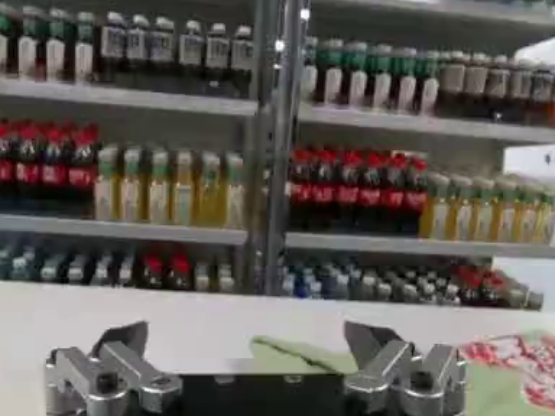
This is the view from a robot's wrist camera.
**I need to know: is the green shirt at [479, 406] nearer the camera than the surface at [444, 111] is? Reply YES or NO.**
YES

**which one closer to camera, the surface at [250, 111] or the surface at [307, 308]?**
the surface at [307, 308]

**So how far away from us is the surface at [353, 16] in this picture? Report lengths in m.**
around 1.54 m

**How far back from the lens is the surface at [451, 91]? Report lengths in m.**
around 1.48 m

